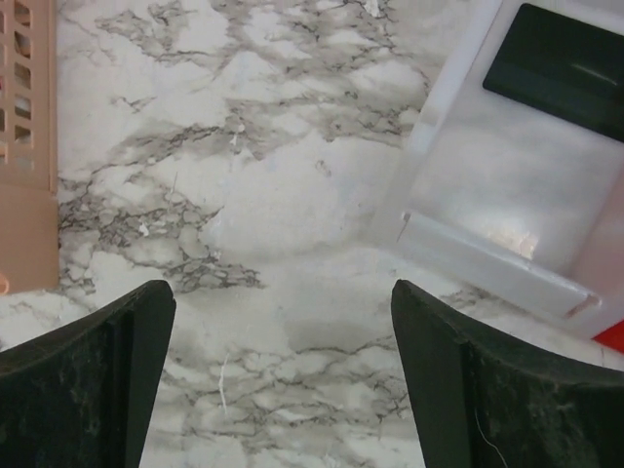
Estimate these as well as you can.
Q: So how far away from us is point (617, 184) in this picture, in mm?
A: ~233 millimeters
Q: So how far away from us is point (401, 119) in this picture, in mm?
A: ~258 millimeters
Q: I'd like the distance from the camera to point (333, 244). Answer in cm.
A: ~26.3 centimeters
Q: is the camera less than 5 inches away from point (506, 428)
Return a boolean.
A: True
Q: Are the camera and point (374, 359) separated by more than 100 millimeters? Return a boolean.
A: True
